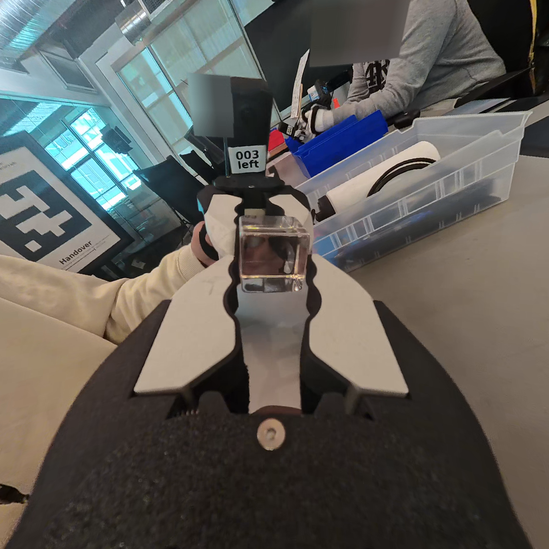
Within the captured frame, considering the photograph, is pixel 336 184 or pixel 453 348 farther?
pixel 336 184

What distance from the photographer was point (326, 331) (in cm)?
7.9

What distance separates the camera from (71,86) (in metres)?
3.304

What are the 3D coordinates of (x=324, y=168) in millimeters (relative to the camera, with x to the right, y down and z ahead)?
(173, -369, 803)

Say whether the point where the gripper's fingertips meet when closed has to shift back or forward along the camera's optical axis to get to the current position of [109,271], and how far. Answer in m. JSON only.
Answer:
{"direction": "forward", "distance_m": 0.533}

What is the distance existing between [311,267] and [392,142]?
446mm

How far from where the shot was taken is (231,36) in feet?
12.851

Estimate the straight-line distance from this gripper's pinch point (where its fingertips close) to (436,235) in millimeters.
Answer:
296

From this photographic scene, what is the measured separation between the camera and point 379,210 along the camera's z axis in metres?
0.294

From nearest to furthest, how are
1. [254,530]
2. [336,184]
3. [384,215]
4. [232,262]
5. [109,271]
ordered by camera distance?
[254,530], [232,262], [384,215], [336,184], [109,271]

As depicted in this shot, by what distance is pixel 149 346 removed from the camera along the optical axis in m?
0.072

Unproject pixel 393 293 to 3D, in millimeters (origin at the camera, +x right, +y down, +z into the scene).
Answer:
(147, 23, 285)

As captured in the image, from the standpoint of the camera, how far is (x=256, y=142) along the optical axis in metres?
0.230

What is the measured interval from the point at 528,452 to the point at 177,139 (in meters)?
5.699

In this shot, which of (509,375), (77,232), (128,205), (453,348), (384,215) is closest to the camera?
(509,375)

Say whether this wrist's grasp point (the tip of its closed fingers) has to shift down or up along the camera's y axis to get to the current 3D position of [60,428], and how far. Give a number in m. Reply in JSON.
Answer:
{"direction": "down", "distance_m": 0.045}

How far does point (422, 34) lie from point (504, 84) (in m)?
0.340

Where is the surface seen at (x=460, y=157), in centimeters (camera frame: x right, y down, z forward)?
(21.3, -13.4, 26.4)

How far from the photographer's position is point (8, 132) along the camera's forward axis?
3.346m

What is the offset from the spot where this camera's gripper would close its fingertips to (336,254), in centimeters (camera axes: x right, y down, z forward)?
(8.9, -1.9, 18.7)

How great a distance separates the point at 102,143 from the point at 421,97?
199.56 inches

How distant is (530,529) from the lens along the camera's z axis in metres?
0.125

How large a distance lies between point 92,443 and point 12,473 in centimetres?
36.7

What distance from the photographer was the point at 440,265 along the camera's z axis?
28.3 cm

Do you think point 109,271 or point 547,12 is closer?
point 109,271

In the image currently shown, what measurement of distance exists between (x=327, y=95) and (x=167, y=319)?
154.0 centimetres

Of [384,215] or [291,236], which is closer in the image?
[291,236]
